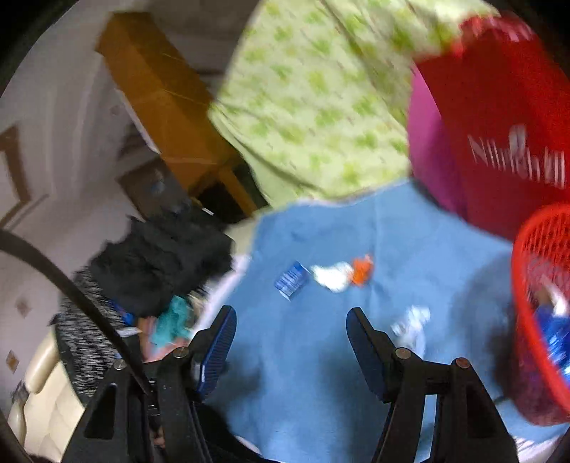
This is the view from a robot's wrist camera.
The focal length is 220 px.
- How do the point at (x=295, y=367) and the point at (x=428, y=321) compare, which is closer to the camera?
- the point at (x=428, y=321)
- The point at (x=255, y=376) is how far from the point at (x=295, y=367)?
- roughly 0.090 m
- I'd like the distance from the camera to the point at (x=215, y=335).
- roughly 0.086 m
